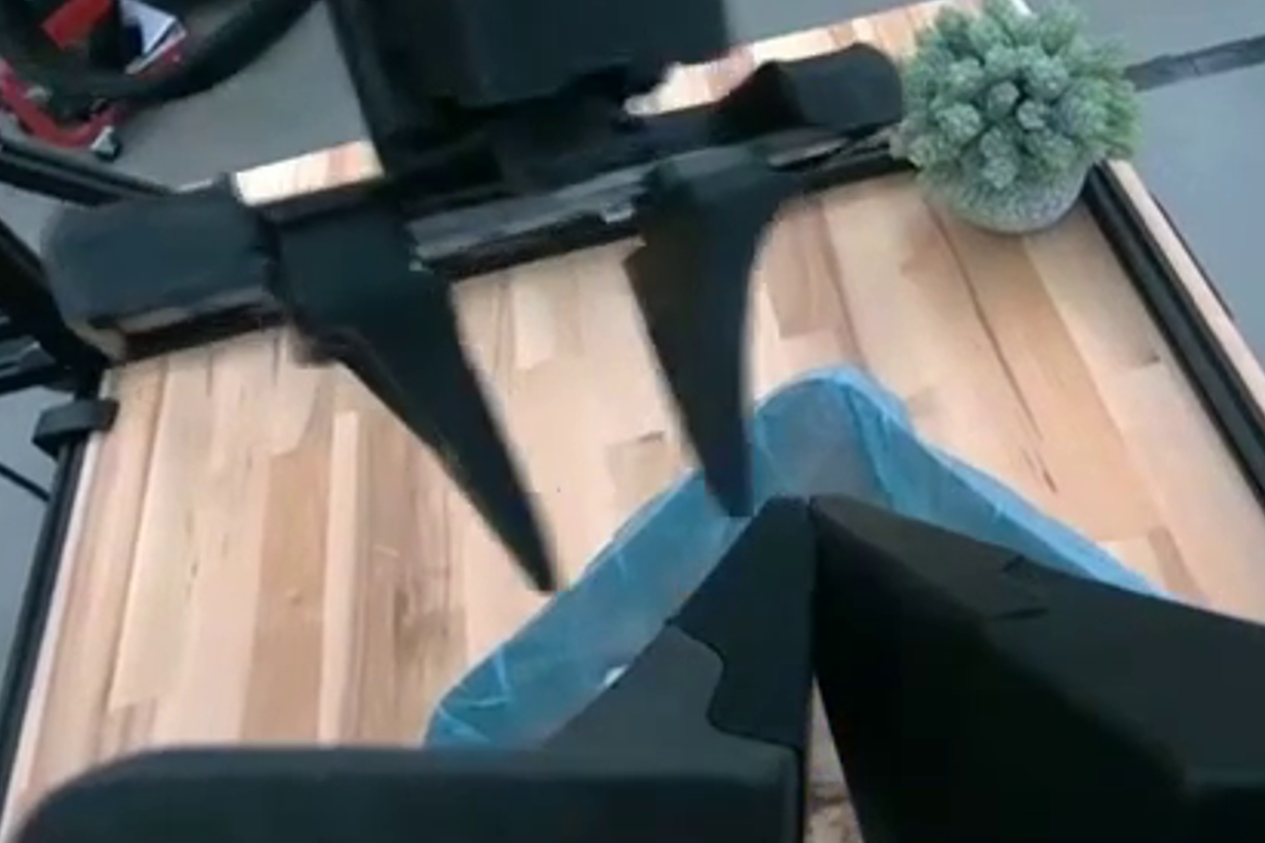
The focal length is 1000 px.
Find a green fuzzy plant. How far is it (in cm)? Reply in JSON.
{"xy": [1023, 109], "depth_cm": 59.1}
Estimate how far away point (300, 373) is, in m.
0.714
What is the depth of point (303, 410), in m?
0.695
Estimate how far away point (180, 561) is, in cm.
63.9
